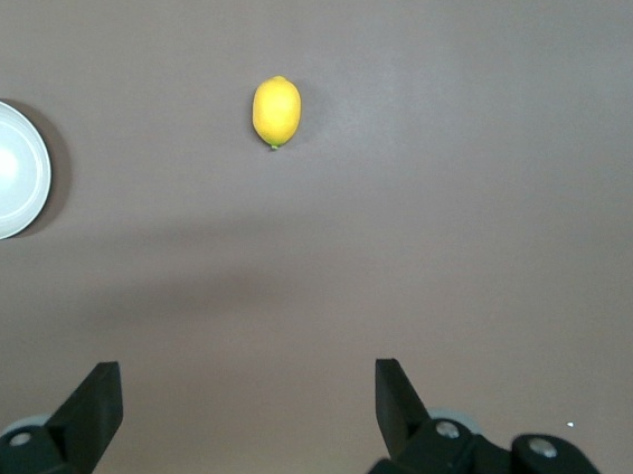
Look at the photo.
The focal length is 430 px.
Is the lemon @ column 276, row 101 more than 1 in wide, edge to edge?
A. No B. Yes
B. Yes
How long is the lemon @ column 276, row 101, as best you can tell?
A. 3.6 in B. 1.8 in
A. 3.6 in
